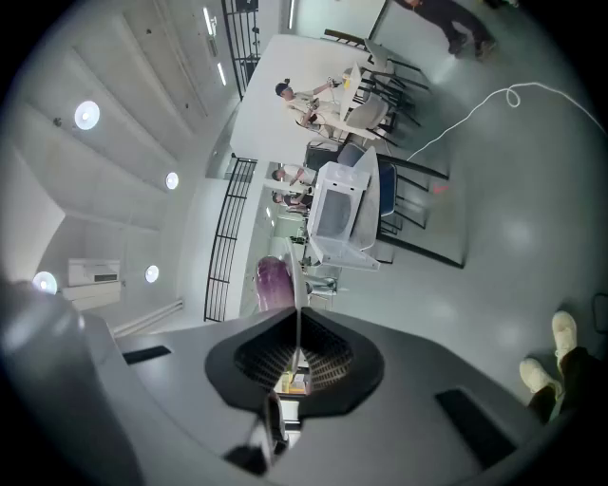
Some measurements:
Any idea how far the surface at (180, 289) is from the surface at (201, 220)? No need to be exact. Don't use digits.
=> two hundred fifty-eight centimetres
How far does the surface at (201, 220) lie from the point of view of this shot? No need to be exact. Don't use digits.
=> four hundred twenty-eight centimetres
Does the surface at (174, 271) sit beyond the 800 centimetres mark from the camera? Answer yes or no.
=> no
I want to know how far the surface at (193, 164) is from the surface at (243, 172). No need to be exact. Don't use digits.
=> one hundred ninety-eight centimetres
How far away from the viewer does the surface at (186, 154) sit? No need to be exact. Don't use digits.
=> three hundred ninety-nine centimetres
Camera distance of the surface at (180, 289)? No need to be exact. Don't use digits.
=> four hundred one centimetres
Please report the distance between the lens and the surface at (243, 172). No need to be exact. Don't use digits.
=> four hundred fifty-nine centimetres
